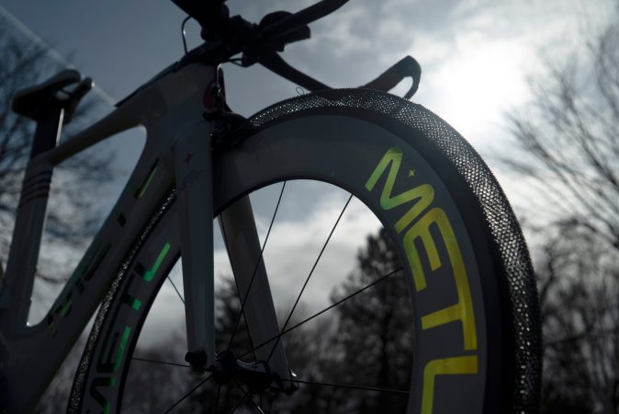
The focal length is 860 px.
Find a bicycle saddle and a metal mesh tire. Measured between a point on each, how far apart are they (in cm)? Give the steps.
Bicycle saddle: pixel (48, 95), depth ≈ 182.2 cm
Metal mesh tire: pixel (484, 200), depth ≈ 96.7 cm
Gap in the image plane ≈ 78.2 cm
Depth gap = 182.2 - 96.7 = 85.5 cm
Distance = √(gap in the image plane² + depth gap²) = √(78.2² + 85.5²) = 115.9 cm
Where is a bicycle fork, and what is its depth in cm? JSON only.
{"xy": [241, 269], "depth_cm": 131.5}
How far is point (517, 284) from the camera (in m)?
0.934
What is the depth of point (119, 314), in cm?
134.3
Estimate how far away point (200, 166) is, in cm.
130.2
